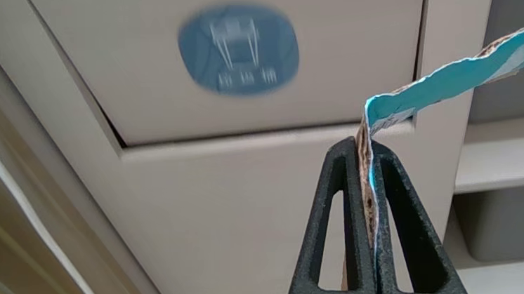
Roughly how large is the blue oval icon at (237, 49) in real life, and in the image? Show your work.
Physical size ≈ 9.9 cm
Endpoints: (179, 49), (298, 49)
Apparent size = 298 - 179 = 119 px
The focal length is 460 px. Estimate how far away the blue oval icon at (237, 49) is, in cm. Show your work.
Distance from the camera = focal length · physical size / apparent size = 460 · 9.9 / 119 = 38.3 cm
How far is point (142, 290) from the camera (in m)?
0.599
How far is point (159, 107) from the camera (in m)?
0.428
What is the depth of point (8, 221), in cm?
43.5
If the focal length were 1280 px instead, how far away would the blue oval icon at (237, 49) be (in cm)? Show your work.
Distance from the camera = focal length · physical size / apparent size = 1280 · 9.9 / 119 = 106.5 cm
